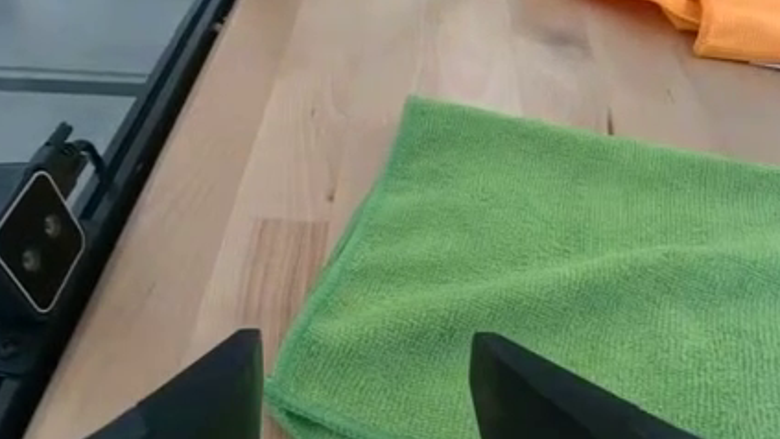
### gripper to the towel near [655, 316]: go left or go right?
Right, judging by the image.

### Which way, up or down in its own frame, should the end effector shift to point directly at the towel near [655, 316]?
Go down.

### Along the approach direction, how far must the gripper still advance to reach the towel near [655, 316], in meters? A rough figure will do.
I'd say 0.11 meters.

